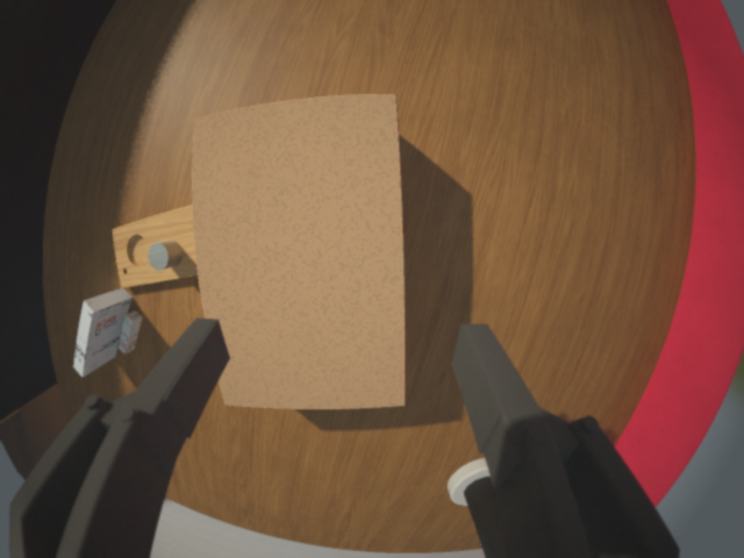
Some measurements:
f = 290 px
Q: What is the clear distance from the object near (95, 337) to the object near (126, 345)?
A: About 1.0 centimeters
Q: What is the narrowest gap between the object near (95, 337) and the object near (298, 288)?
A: About 15.2 centimeters
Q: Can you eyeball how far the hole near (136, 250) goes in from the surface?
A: About 0.7 centimeters
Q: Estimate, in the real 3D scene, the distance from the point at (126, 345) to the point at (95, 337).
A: About 4.3 centimeters
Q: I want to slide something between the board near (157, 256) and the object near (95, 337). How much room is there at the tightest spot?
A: About 0.6 centimeters
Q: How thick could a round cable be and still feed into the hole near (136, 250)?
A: About 3.5 centimeters
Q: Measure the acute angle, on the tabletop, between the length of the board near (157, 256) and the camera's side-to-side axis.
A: About 7 deg
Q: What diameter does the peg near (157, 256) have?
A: About 2.7 centimeters
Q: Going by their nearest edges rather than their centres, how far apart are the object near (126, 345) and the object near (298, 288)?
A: About 14.1 centimeters
